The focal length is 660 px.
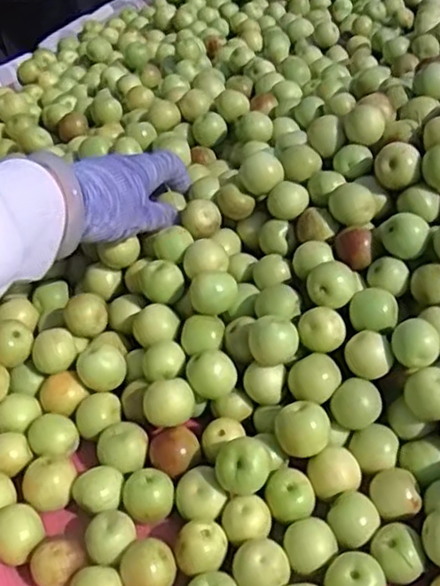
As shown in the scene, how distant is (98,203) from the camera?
1.503 ft

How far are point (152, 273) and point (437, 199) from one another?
223 millimetres

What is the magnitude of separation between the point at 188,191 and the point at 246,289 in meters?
0.12

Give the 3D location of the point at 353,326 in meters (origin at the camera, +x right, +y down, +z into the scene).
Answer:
(0.093, 0.023, 0.459)

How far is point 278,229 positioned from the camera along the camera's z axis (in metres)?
0.52

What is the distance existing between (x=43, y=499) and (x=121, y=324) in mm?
144

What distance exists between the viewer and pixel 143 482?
1.385 ft

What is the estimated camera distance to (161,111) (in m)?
0.67

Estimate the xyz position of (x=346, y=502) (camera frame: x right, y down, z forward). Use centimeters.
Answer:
(7.8, 13.0, 41.6)

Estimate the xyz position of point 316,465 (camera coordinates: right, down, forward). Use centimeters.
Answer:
(6.2, 11.1, 43.2)

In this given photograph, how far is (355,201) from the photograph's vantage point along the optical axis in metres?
0.49

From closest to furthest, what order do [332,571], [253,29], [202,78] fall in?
1. [332,571]
2. [202,78]
3. [253,29]

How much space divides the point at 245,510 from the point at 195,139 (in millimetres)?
387

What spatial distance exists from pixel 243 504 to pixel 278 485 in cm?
2.5

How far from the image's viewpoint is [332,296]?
0.46 m

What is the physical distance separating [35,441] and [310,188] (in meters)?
0.28

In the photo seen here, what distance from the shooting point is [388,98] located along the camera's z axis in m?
0.56

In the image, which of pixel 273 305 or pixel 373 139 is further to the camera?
pixel 373 139

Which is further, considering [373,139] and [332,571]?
[373,139]

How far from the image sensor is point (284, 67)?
2.377ft

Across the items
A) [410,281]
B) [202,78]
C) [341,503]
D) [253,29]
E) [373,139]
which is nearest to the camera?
[341,503]

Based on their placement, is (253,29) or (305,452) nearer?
(305,452)

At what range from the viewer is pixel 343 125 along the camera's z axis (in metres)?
0.53
